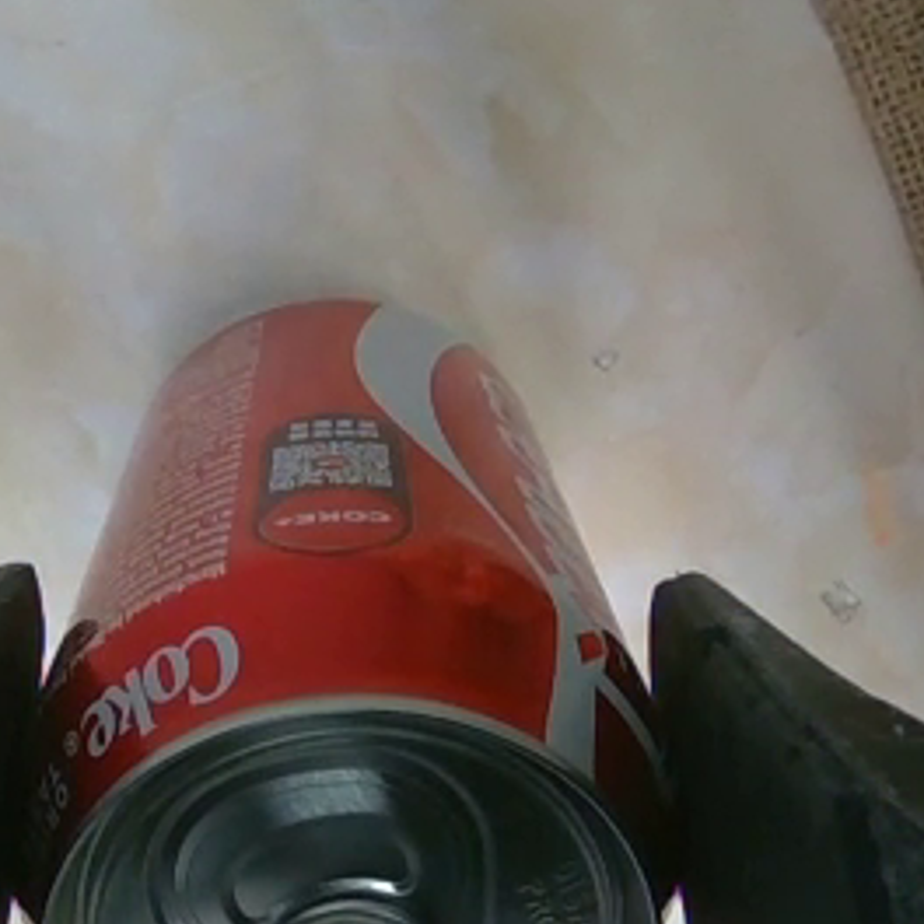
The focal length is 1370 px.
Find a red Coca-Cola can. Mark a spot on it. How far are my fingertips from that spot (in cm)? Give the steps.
Where the fingertips would meet: at (355, 612), depth ≈ 14.9 cm
Red Coca-Cola can: at (348, 820), depth ≈ 11.2 cm
Forward = object depth − fingertip depth = 11.2 − 14.9 = -3.7 cm
Right of the fingertips ≈ -0.1 cm
Down from the fingertips ≈ 1.2 cm
Straight-line distance = √(forward² + right² + down²) = √((-3.7)² + (-0.1)² + 1.2²) = 3.9 cm
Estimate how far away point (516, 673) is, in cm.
11.5
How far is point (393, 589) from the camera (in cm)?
11.8
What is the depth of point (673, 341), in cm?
22.3
